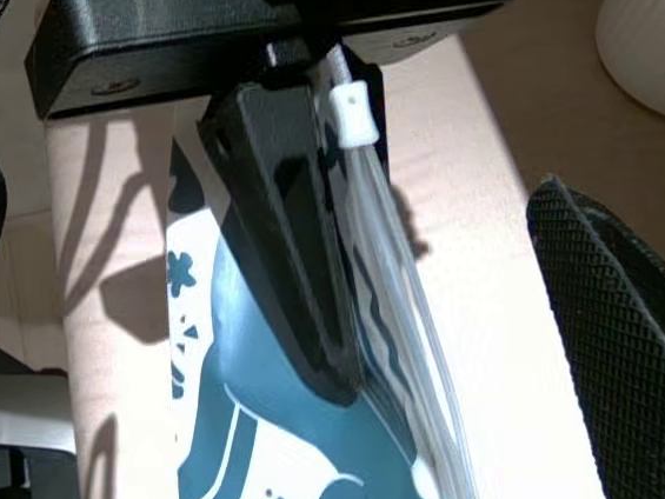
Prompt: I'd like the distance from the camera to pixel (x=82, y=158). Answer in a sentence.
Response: Pixel (x=82, y=158) sits 33.8 cm from the camera.

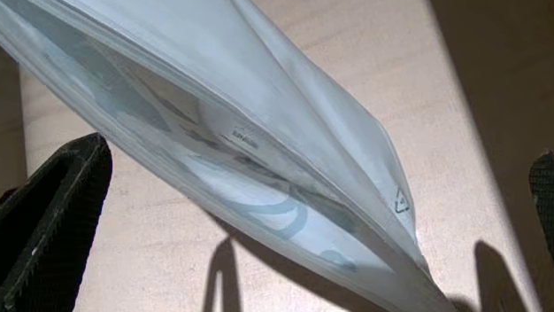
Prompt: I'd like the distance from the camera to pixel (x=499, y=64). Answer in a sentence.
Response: Pixel (x=499, y=64) sits 24.1 cm from the camera.

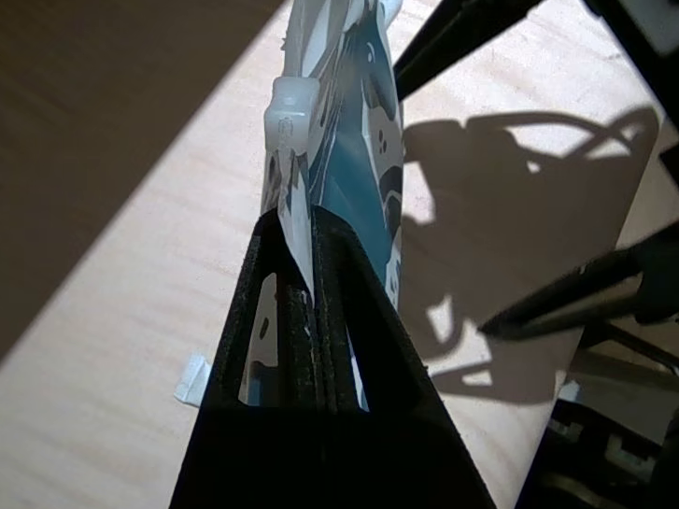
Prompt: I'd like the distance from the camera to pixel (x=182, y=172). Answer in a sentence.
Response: Pixel (x=182, y=172) sits 27.5 cm from the camera.

